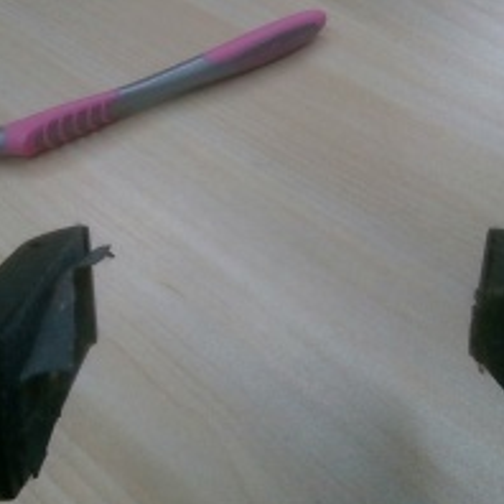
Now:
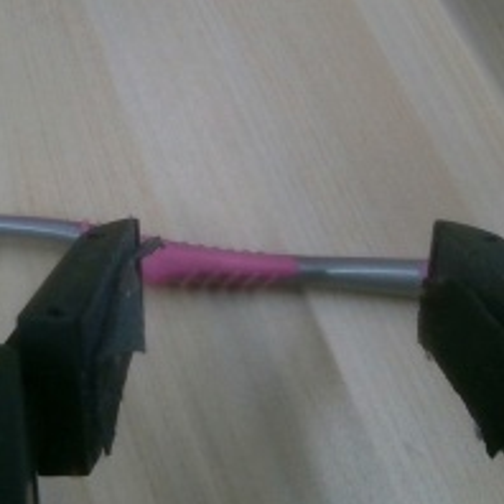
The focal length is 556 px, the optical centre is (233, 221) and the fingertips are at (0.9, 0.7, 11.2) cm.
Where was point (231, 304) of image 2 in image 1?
[94, 146]
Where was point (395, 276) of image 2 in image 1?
[187, 70]
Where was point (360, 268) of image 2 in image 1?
[155, 78]
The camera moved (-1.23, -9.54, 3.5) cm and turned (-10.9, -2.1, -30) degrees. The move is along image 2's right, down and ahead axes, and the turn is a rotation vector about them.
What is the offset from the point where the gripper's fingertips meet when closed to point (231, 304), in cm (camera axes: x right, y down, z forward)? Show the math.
Match in image 1: (94, 146)
Lens distortion: small
Without the rotation = (94, 146) rotated by (10.9, 2.1, 30) degrees = (194, -19)
Shift in y = -19 - 304 = -323 px
Pixels from centre = -19 - 221 = -240 px
Depth = (focal length * move down - pixels from centre * move ahead) / shift = (556 * (-9.54) - (-240) * 3.5) / (-323) = (-5304.24 - (-840)) / (-323) = -4464.24 / (-323) = 13.8 cm
Right of the camera = (x - centre x) * depth / focal length = (231 - 233) * 13.8 / 556 = 0.0 cm
Down from the camera = (y - centre y) * depth / focal length = (304 - 221) * 13.8 / 556 = 2.1 cm
Offset = (right, down, depth) - fingertips = (0.0, 2.1, 13.8) - (0.9, 0.7, 11.2) = (-0.9, 1.4, 2.6) cm
Between the fingers? no
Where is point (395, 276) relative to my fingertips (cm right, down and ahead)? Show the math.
Match in image 1: (187, 70)
Lens distortion: small
Without the rotation = (187, 70) rotated by (10.9, 2.1, 30) degrees = (320, -44)
Shift in y = -44 - 276 = -320 px
Pixels from centre = -44 - 221 = -265 px
Depth = (focal length * move down - pixels from centre * move ahead) / shift = (556 * (-9.54) - (-265) * 3.5) / (-320) = (-5304.24 - (-927.5)) / (-320) = -4376.74 / (-320) = 13.7 cm
Right of the camera = (x - centre x) * depth / focal length = (395 - 233) * 13.7 / 556 = 4.0 cm
Down from the camera = (y - centre y) * depth / focal length = (276 - 221) * 13.7 / 556 = 1.4 cm
Offset = (right, down, depth) - fingertips = (4.0, 1.4, 13.7) - (0.9, 0.7, 11.2) = (3.1, 0.7, 2.5) cm
Between the fingers? no
